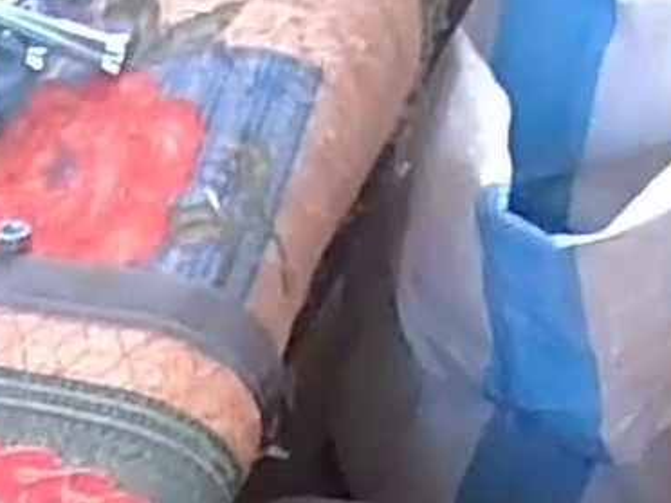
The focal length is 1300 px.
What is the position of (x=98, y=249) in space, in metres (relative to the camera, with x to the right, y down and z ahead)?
(-0.085, -0.001, 0.459)

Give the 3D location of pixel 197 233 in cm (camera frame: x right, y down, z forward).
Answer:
(-5.0, -0.7, 46.3)

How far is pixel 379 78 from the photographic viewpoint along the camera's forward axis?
0.552 meters

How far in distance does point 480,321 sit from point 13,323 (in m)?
0.321

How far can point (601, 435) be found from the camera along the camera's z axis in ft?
2.280

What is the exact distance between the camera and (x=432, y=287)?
72.2 centimetres

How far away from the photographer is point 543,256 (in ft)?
1.972

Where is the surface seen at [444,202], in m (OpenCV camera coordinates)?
(0.054, -0.025, 0.671)

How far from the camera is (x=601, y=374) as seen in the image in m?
0.660

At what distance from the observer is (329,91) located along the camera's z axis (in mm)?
523

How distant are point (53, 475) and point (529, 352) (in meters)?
0.333

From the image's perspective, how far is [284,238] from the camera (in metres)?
0.475

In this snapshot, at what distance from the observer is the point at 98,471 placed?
1.278 ft

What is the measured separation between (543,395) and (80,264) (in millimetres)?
318

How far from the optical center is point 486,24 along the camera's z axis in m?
0.835

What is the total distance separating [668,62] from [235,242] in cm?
40.6
